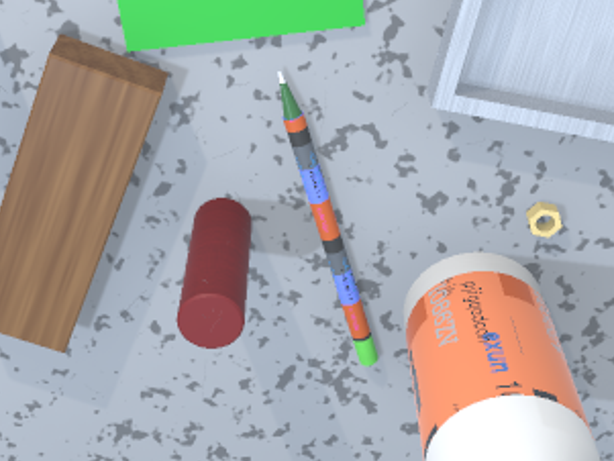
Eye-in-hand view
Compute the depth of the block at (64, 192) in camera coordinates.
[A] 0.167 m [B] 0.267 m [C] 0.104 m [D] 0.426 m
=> [D]
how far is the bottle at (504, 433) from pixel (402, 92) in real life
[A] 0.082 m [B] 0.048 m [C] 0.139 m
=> [C]
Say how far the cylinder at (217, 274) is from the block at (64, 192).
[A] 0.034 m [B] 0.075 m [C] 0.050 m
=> [B]
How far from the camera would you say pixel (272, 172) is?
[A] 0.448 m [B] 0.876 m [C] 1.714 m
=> [A]
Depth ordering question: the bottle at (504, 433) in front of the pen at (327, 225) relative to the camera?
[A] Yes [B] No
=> [A]
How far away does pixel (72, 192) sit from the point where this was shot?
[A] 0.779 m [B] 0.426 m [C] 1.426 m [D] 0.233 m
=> [B]
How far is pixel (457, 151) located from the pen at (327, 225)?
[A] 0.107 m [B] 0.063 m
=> [B]
